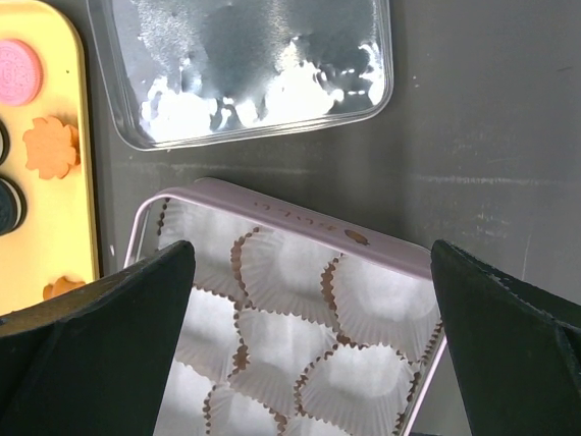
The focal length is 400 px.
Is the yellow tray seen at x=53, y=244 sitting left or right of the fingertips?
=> The yellow tray seen at x=53, y=244? left.
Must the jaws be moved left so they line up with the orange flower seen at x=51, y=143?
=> Yes
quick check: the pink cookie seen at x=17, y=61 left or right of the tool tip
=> Easy: left.
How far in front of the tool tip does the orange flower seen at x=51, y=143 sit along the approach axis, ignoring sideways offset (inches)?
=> Approximately 5 in.
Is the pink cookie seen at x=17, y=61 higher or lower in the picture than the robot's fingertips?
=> In the picture, the pink cookie seen at x=17, y=61 appears higher than the robot's fingertips.
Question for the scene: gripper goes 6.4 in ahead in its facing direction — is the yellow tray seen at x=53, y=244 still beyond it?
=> No
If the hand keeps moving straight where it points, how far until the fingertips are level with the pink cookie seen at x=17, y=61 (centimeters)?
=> 17 cm forward.
